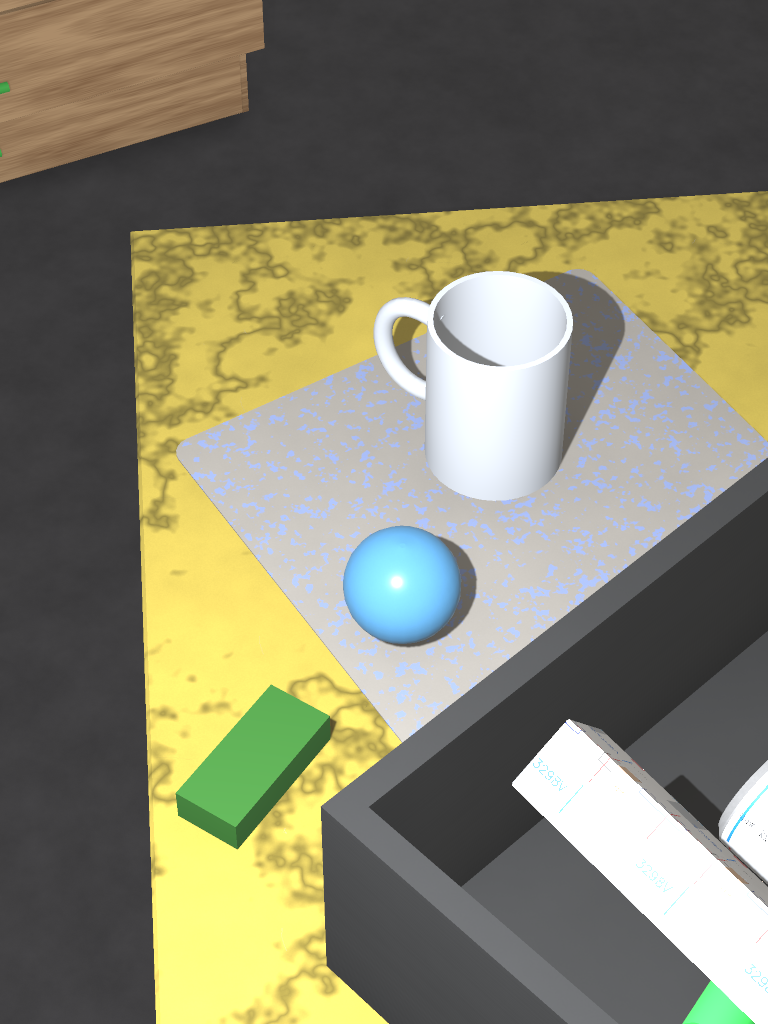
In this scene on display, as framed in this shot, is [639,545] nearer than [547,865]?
No

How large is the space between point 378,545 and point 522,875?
0.560 feet

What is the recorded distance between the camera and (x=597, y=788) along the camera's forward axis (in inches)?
34.56

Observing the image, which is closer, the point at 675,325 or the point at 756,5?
the point at 675,325

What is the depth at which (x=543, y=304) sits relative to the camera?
114.7 cm

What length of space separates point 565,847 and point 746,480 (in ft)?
0.601

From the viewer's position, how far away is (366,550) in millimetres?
1077

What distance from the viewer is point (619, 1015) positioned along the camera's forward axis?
96.6 cm

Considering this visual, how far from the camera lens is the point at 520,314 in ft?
3.812

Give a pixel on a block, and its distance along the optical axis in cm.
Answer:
[253, 766], 103.5 cm

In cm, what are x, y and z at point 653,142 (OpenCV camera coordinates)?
(31.9, -43.7, 269.5)

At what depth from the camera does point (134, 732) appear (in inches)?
83.23

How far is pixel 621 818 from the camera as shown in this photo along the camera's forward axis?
0.872 meters

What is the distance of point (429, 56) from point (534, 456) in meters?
1.740

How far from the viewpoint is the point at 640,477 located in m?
1.179

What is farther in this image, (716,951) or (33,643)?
(33,643)

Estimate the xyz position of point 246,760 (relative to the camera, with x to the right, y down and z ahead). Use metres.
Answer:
(-0.063, 0.113, 1.037)

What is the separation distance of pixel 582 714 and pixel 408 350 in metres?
0.309
